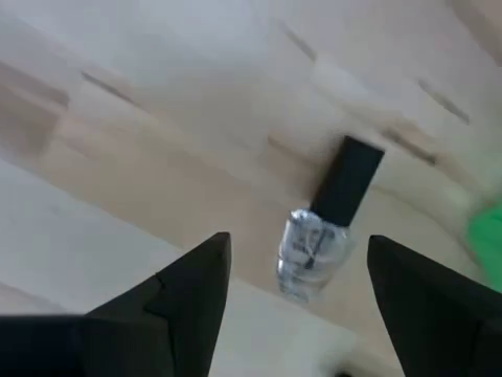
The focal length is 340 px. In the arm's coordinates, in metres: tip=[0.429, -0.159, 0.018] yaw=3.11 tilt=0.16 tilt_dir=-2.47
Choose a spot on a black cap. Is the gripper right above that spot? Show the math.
Black cap: pixel (348, 180)
Spot straight below the gripper: (288, 224)
Error right in the image: about 0.021 m
Error up in the image: about 0.018 m
Image right, in the arm's axes = (cos(yaw), sin(yaw)) = (cos(3.11), sin(3.11)) = (-1.000, 0.032)
Image up, in the arm's axes = (-sin(yaw), cos(yaw)) = (-0.032, -1.000)
Move = error right * image right + error up * image up = 0.021 * (-1.000, 0.032) + 0.018 * (-0.032, -1.000) = (-0.022, -0.017) m
Target = tip + move = (0.429, -0.159) + (-0.022, -0.017) = (0.407, -0.176) m
Length of the move = sqrt((-0.022)^2 + (-0.017)^2) = 0.028 m
Lined up (within 0.02 m)? 0.028 >= 0.02, so no
